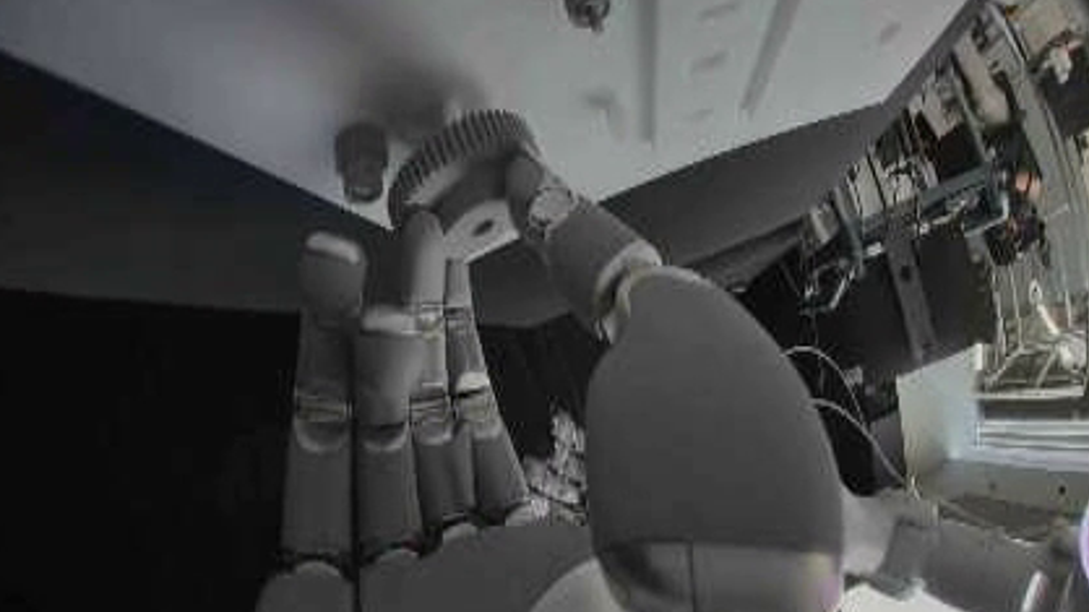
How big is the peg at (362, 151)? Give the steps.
Real size ≈ 2.7 cm
Edge pixels: (362, 123), (362, 201)
Apparent size = 201 - 123 = 78 px
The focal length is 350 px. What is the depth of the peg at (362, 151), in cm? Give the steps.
Distance = focal length · real size / apparent size = 350 · 2.7 / 78 = 12.1 cm
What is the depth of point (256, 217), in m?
0.149
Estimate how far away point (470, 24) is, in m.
0.102
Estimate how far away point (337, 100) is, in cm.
10.9
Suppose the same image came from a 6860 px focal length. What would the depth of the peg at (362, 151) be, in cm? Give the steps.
Distance = focal length · real size / apparent size = 6860 · 2.7 / 78 = 237.5 cm
